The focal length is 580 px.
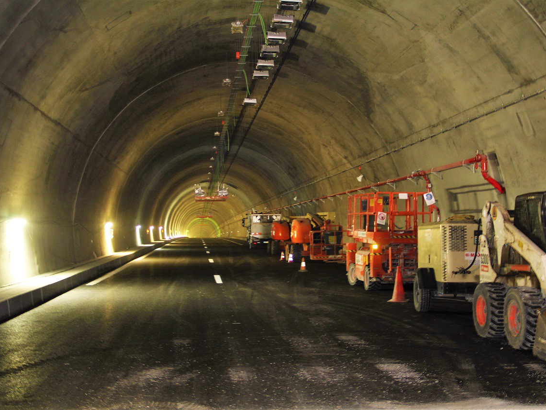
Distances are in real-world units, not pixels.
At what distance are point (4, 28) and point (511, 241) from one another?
8.39 metres

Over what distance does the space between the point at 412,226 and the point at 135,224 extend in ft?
73.6

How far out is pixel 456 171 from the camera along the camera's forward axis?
50.7 feet

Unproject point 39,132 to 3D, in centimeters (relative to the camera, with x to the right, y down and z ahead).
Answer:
(-543, -168, 1352)

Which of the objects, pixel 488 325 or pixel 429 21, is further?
pixel 429 21

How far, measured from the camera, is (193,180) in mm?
52521

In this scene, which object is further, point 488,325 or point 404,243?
point 404,243

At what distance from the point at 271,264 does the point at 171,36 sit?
1159 centimetres

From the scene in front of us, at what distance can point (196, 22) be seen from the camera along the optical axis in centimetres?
1459

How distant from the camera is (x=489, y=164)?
13577mm

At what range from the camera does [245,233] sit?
2509 inches

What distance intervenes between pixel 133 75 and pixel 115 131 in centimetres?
433

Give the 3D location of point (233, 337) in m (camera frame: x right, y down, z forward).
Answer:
(-0.57, 1.92, 8.35)

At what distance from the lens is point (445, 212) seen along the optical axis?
671 inches

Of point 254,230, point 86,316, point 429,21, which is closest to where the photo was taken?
point 86,316

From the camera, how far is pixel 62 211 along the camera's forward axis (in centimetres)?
1792

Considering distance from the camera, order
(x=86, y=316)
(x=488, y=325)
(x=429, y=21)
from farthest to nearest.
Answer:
(x=429, y=21), (x=86, y=316), (x=488, y=325)

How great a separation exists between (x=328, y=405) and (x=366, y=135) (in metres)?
16.0

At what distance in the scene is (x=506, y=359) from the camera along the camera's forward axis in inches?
276

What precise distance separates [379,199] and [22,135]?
28.4 ft

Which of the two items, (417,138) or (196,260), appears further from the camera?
(196,260)

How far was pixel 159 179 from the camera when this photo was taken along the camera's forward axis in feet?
126

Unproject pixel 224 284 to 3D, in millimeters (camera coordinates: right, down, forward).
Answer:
(-1315, 2158, 15606)
